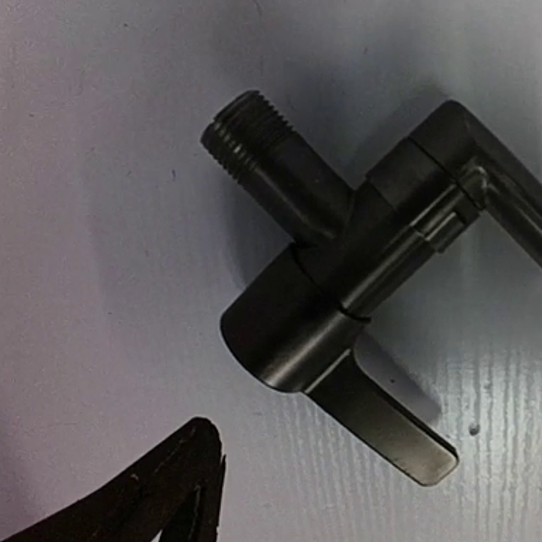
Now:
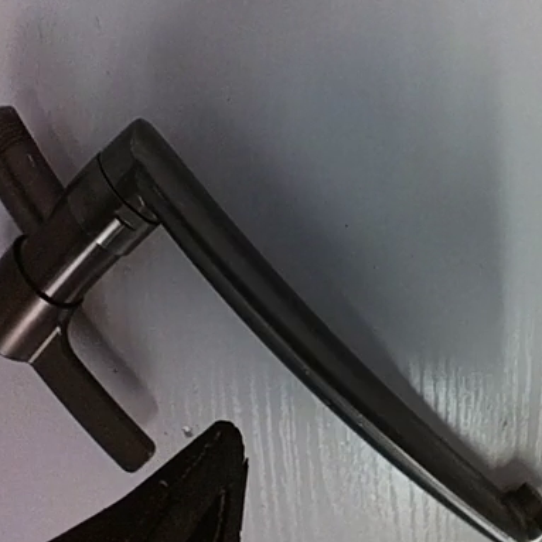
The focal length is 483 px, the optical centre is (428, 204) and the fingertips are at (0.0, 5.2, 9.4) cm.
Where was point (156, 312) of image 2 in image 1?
[441, 309]
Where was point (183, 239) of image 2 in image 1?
[526, 224]
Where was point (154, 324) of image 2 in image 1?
[439, 324]
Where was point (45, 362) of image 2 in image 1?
[327, 389]
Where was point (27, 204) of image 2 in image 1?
[306, 206]
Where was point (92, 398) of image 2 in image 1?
[386, 415]
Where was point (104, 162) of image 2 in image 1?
[427, 146]
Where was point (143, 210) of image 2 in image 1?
[476, 195]
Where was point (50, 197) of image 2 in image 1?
[339, 195]
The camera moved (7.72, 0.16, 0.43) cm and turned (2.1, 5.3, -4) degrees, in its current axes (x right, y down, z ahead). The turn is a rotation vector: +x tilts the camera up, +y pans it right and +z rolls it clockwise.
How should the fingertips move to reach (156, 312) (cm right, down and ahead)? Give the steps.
In image 1: (441, 309)
Lens distortion: too large to triangulate
Depth ≈ 13.5 cm
Right of the camera ≈ -8.7 cm
Down from the camera ≈ 3.5 cm
Offset = (right, down, depth) - fingertips = (-8.7, 3.5, 13.5) - (0.0, 5.2, 9.4) = (-8.7, -1.7, 4.1) cm
Between the fingers? no
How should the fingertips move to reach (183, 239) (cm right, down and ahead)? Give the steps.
In image 1: (526, 224)
Lens distortion: too large to triangulate
Depth ≈ 11.5 cm
Right of the camera ≈ -6.4 cm
Down from the camera ≈ 0.9 cm
Offset = (right, down, depth) - fingertips = (-6.4, 0.9, 11.5) - (0.0, 5.2, 9.4) = (-6.4, -4.3, 2.1) cm
Between the fingers? no
